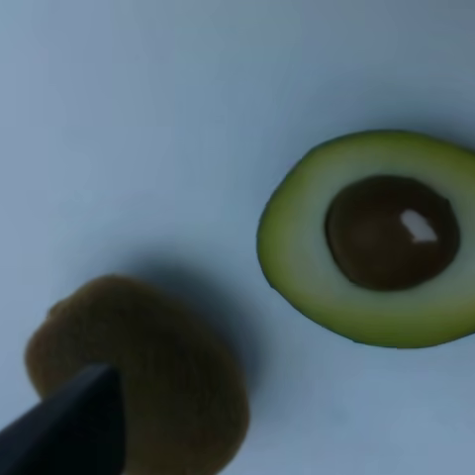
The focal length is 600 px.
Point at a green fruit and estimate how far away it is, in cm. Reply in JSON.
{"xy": [399, 237], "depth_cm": 19.2}
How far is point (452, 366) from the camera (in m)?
0.250
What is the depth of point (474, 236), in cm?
19.7
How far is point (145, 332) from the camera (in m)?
0.209
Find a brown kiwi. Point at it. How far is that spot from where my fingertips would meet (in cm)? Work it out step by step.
Where the fingertips would meet: pixel (316, 388), depth: about 12.0 cm
Brown kiwi: pixel (181, 378), depth: about 20.6 cm
Forward = object depth - fingertip depth = 20.6 - 12.0 = 8.6 cm
Right of the fingertips: about -4.4 cm
Down from the fingertips: about 1.8 cm
Total distance = sqrt(forward^2 + right^2 + down^2) = sqrt(8.6^2 + (-4.4)^2 + 1.8^2) = 9.8 cm
